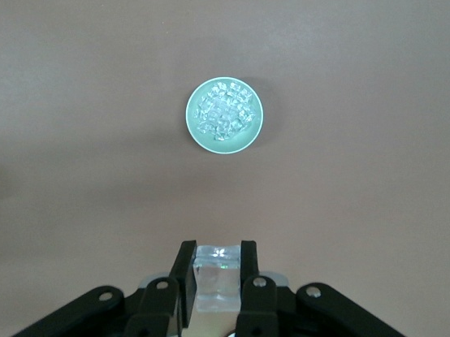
[request] I'm curious how wide the ice bowl at (224,114) is. [inches] Use a full sentence.
[reply] Edge to edge, the ice bowl at (224,114) spans 5 in.
[request] Based on this photo, what's the distance between the ice bowl at (224,114) and the ice cube at (216,274), in inches? Use a full sentence.
[reply] The direct distance between the ice bowl at (224,114) and the ice cube at (216,274) works out to 17 in.
